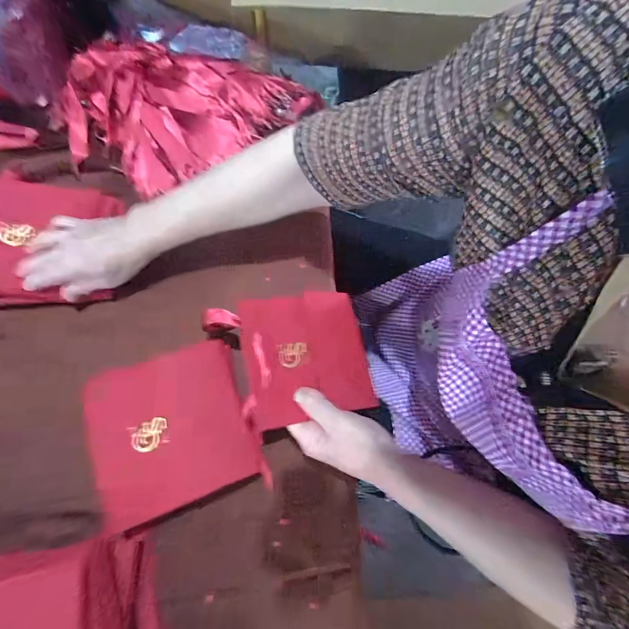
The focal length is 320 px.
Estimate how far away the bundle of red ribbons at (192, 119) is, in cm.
45.5
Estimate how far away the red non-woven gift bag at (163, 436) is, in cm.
31.9
